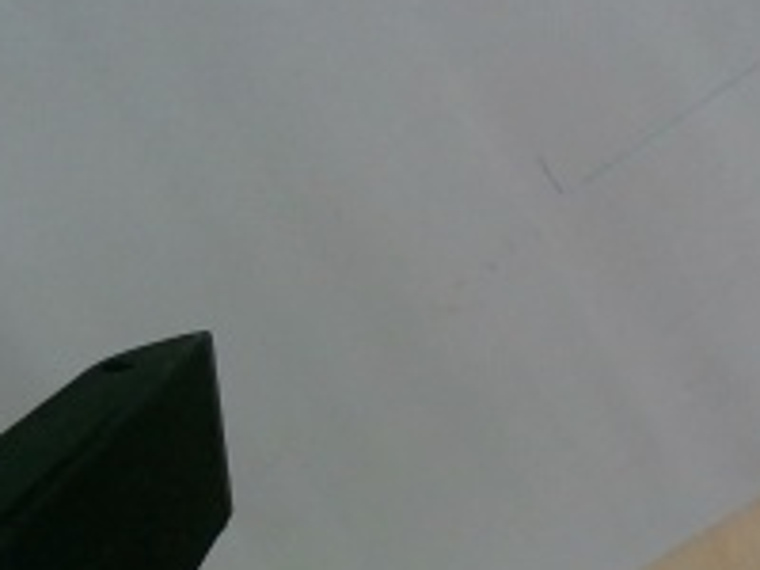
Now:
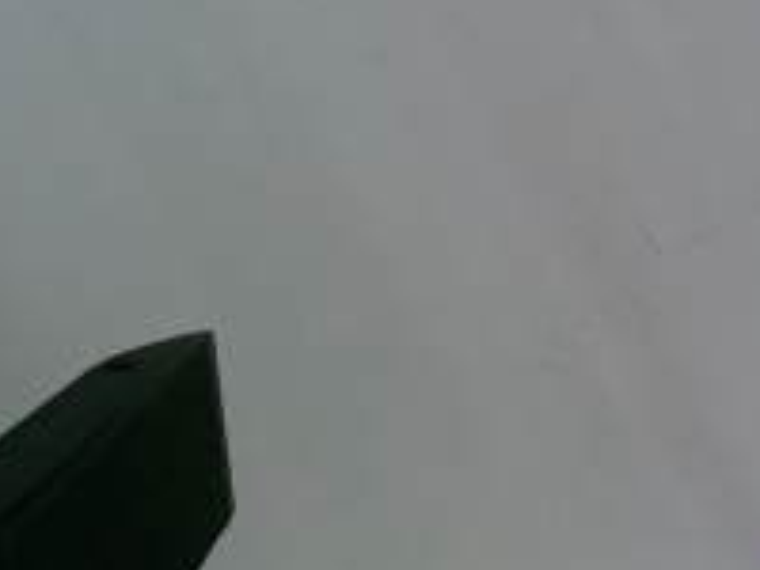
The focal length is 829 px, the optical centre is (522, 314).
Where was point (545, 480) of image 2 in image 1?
[467, 428]
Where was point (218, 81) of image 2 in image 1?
[110, 53]
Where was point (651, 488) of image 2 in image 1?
[576, 428]
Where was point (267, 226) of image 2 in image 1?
[170, 192]
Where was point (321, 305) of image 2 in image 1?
[228, 267]
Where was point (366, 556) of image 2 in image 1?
[294, 517]
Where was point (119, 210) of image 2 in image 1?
[25, 189]
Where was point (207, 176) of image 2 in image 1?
[107, 148]
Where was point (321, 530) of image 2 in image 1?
[247, 493]
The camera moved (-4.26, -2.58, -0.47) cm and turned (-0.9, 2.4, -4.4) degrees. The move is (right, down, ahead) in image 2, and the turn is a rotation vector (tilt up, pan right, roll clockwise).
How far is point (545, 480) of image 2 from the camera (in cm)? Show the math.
Match in image 1: (467, 428)
Lens distortion: small
Corrected for the turn = (467, 428) rotated by (0.9, -2.4, 4.4) degrees = (424, 409)
Parallax in x = 424 - 545 = -121 px
Pixels from centre = 424 - 522 = -98 px
Depth = (focal length * move right - pixels from centre * move ahead) / parallax = (829 * (-4.26) - (-98) * (-0.47)) / (-121) = (-3531.54 - 46.06) / (-121) = -3577.6 / (-121) = 29.6 cm
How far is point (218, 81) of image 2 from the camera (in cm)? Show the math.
Match in image 1: (110, 53)
Lens distortion: small
Corrected for the turn = (110, 53) rotated by (0.9, -2.4, 4.4) degrees = (86, 0)
Parallax in x = 86 - 218 = -132 px
Pixels from centre = 86 - 522 = -436 px
Depth = (focal length * move right - pixels from centre * move ahead) / parallax = (829 * (-4.26) - (-436) * (-0.47)) / (-132) = (-3531.54 - 204.92) / (-132) = -3736.46 / (-132) = 28.3 cm
